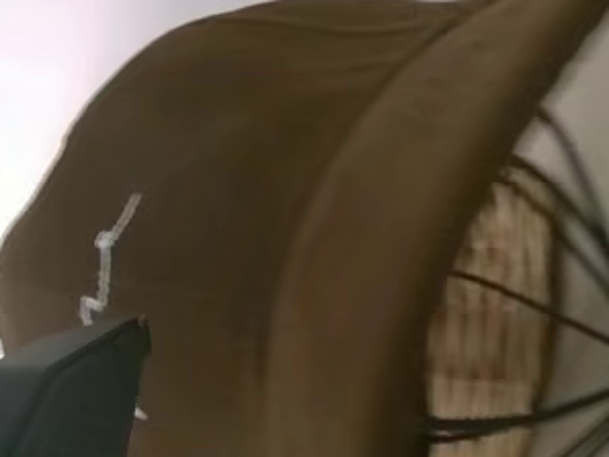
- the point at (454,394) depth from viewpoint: 0.380 m
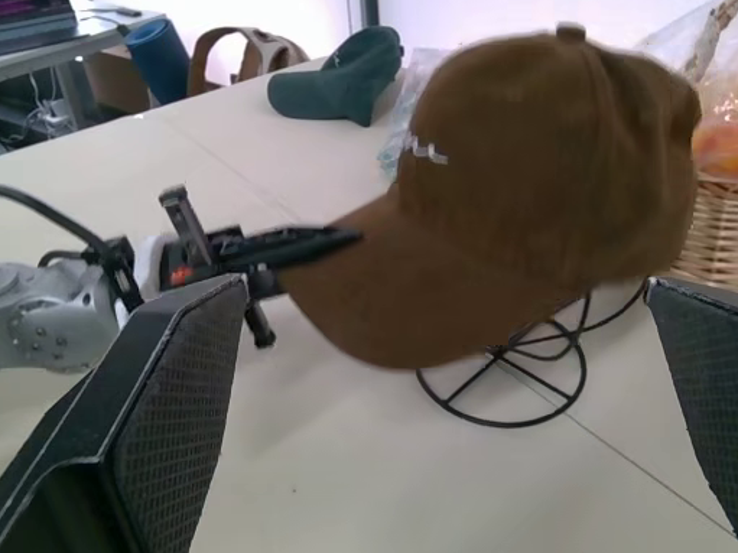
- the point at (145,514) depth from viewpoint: 0.065 m
